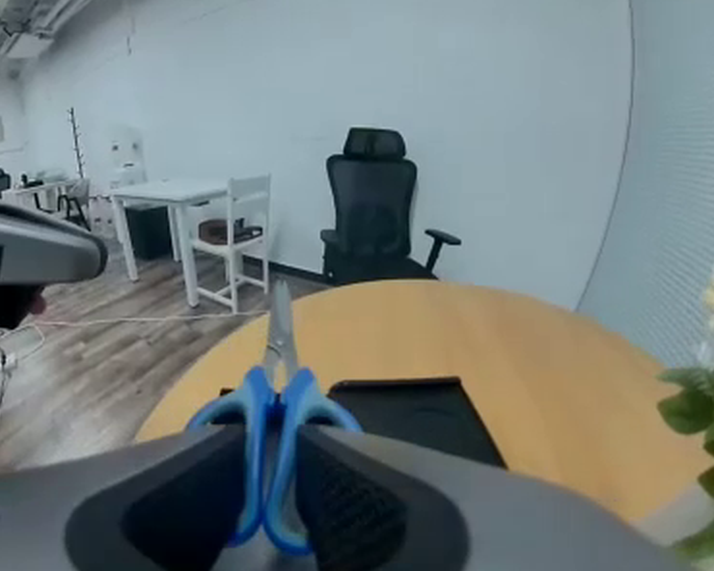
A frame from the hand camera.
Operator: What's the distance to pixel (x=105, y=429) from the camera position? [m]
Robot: 0.82 meters
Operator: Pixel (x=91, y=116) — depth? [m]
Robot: 2.36 meters
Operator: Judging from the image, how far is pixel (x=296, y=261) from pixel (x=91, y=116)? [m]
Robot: 3.37 meters
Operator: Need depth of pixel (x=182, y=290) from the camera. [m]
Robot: 1.90 meters
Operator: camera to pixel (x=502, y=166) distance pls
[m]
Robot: 1.58 meters
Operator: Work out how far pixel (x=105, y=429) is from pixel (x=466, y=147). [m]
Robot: 2.27 meters
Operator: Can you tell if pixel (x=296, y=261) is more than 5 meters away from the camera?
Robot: no
